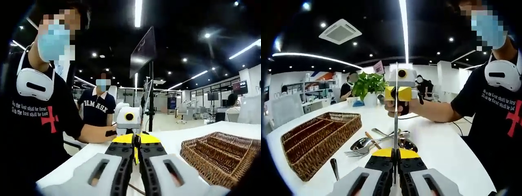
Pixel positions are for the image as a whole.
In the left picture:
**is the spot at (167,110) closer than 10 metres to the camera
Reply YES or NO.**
YES

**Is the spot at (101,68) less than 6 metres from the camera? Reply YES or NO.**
YES

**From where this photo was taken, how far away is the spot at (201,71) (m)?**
3.56

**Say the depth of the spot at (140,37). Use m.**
2.14

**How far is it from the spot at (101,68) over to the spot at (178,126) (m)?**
4.49

